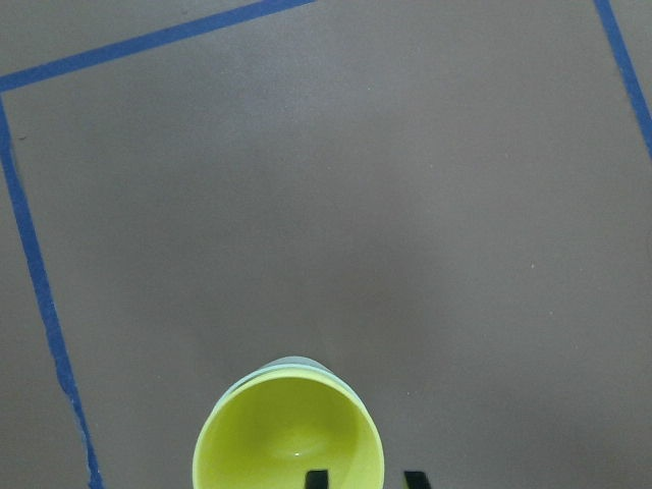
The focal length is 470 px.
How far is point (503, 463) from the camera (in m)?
0.293
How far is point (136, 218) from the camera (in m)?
0.298
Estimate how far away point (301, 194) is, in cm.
30.2
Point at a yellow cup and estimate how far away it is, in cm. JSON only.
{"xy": [288, 435], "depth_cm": 24.9}
